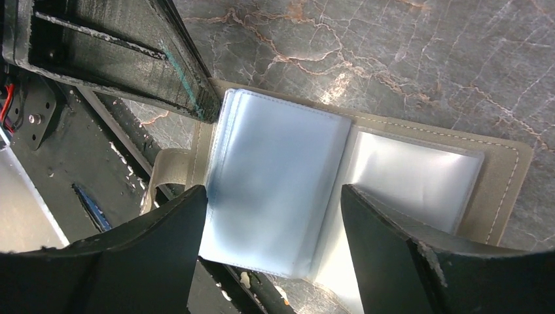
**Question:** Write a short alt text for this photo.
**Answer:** A beige stitched holder with clear plastic sleeves lies open on a grey veined surface beneath two dark gripper fingers.

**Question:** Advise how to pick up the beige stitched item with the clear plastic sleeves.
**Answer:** Grip its edge gently, without creasing the sleeves.

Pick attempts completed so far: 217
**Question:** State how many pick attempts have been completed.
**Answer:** 217 pick attempts

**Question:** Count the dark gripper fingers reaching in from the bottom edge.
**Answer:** There are two gripper fingers.

